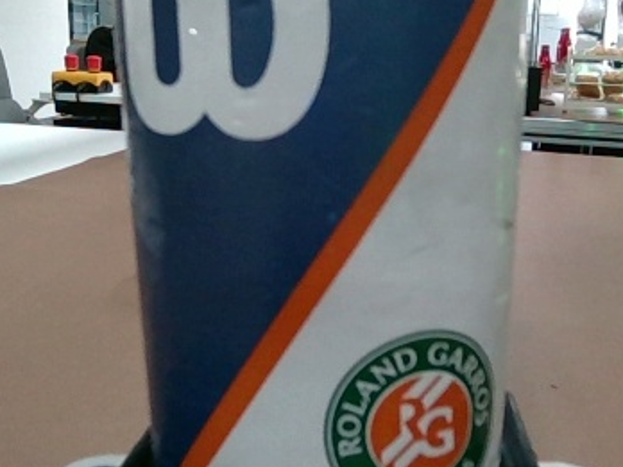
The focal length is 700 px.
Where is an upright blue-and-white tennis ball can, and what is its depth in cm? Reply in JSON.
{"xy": [326, 194], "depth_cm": 9.3}
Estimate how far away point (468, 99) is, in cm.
9.7
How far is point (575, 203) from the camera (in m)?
0.807
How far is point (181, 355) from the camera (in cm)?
10.4
